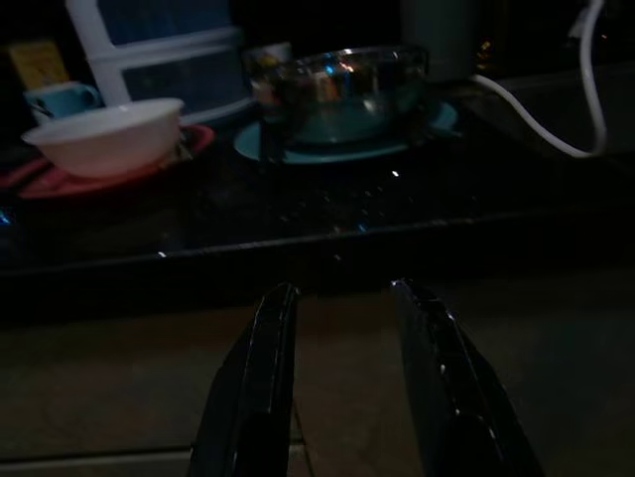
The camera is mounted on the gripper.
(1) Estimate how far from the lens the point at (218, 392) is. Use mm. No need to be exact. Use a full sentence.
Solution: The estimated depth of the point at (218, 392) from the camera is 72 mm.
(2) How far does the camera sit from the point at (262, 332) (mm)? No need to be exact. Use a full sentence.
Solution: The point at (262, 332) appears at a camera distance of 84 mm.
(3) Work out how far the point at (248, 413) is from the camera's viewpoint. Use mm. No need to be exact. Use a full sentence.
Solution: The camera sees the point at (248, 413) at a depth of 66 mm.
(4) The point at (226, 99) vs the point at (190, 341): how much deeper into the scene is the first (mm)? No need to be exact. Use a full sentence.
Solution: The point at (226, 99) is more remote from the camera than the point at (190, 341) by 286 mm.
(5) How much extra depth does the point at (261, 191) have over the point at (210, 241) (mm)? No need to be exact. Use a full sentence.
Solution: The extra depth of the point at (261, 191) over the point at (210, 241) is 66 mm.
